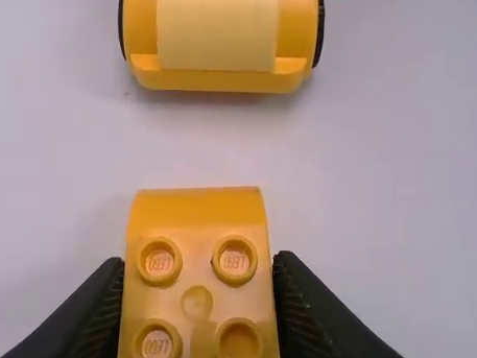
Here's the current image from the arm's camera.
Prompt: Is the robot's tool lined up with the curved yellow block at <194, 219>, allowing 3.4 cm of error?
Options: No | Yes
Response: Yes

